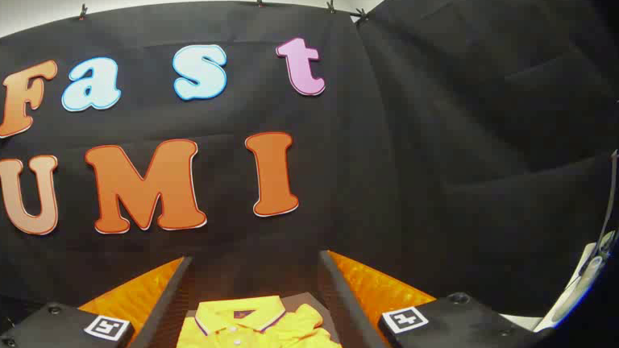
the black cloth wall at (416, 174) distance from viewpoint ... 104 cm
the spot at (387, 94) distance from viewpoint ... 113 cm
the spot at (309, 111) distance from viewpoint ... 97 cm
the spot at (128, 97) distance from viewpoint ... 71 cm
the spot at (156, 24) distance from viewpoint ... 76 cm
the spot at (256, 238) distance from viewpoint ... 84 cm
